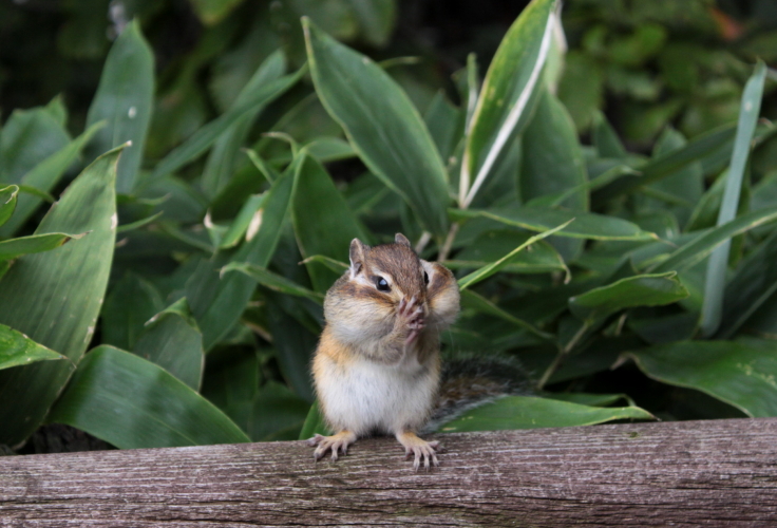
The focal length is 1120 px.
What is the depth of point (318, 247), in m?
0.61
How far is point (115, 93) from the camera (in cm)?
74.4
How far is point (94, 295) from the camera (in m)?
0.54
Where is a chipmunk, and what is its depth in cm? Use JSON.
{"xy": [382, 347], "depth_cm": 49.4}
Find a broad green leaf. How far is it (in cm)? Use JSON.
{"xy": [731, 201], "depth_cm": 59.8}
